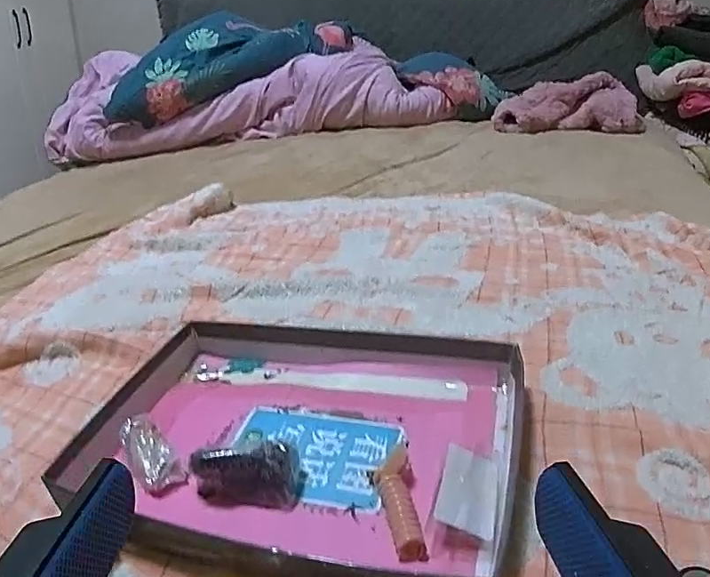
Out of the point at [375, 24] and the point at [161, 188], which one is the farther away? the point at [375, 24]
Out of the point at [616, 404] and the point at [175, 20], which one is the farther away? the point at [175, 20]
Out of the point at [79, 422] and the point at [21, 85], which one is the farther away? the point at [21, 85]
